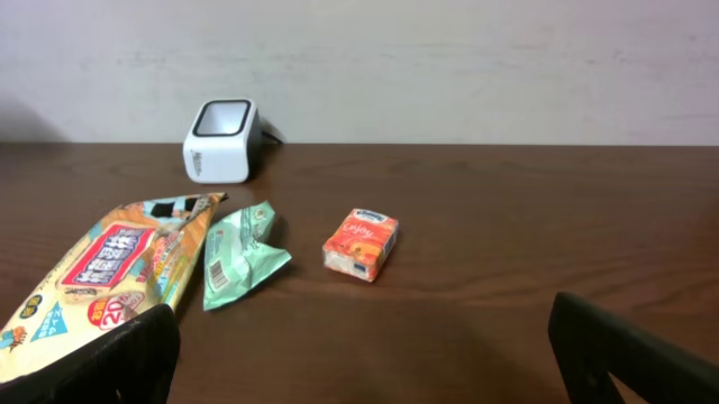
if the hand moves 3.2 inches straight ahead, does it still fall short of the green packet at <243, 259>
yes
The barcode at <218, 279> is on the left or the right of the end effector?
left
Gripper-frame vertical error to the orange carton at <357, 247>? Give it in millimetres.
down 105 millimetres
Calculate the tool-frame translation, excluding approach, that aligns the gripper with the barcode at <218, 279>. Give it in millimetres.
left 118 millimetres, down 119 millimetres
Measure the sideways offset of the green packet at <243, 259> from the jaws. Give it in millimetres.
left 98 millimetres
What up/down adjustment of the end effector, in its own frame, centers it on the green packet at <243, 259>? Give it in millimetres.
down 104 millimetres
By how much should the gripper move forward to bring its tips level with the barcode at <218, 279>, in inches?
7.1 inches
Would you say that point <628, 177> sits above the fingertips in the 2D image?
yes
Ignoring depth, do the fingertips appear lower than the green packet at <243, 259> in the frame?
yes
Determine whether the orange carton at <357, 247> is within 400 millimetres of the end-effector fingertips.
yes
